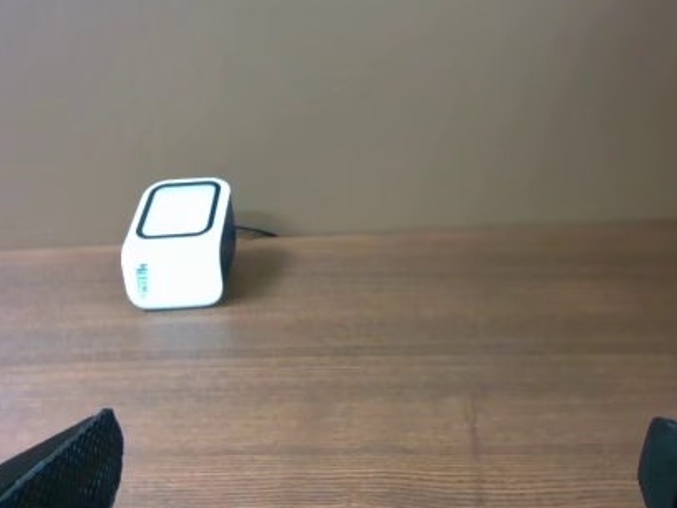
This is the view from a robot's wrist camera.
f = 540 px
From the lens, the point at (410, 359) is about 41.2 centimeters away.
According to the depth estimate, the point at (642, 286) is 47.7 centimeters from the camera.
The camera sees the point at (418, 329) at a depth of 44.8 centimeters.
